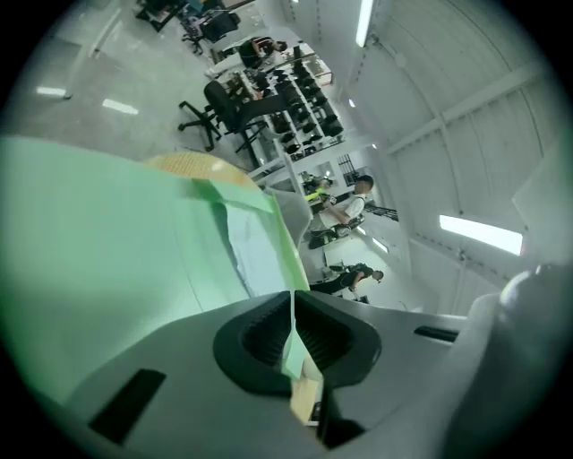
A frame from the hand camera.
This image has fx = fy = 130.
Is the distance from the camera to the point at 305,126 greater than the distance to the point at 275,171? no
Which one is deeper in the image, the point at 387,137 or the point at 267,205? the point at 387,137
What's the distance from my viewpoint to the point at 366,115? 2.23 m
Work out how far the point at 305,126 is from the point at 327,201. 1.56 m
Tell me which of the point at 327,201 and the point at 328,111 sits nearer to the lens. the point at 327,201
